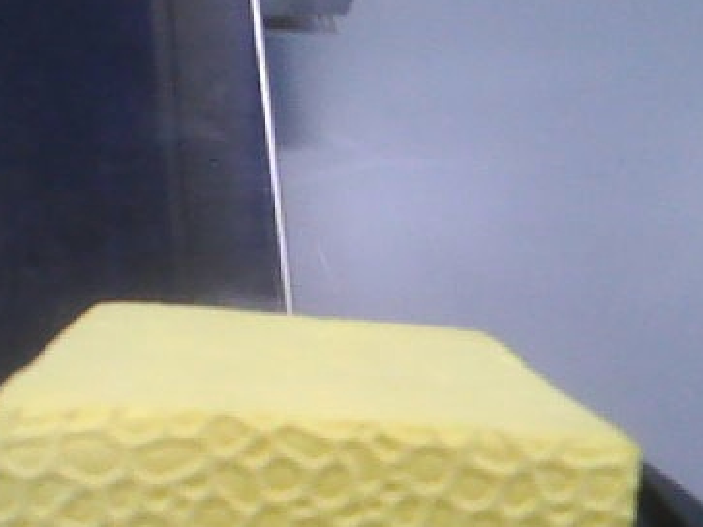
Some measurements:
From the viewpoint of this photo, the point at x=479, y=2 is 106.1 centimeters away.
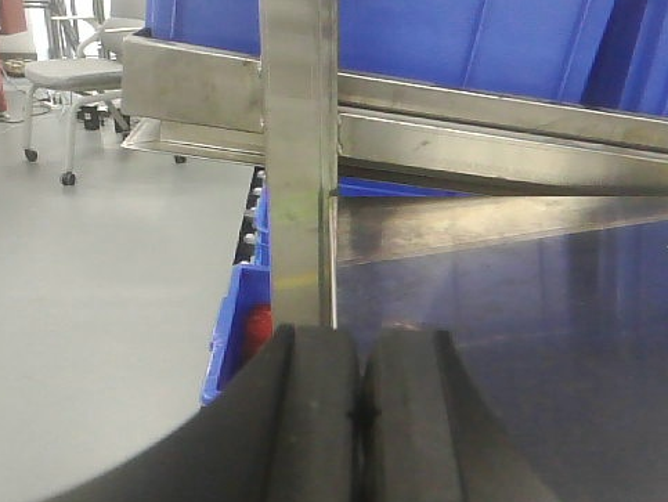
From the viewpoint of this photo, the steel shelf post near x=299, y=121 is 59.3 centimeters away.
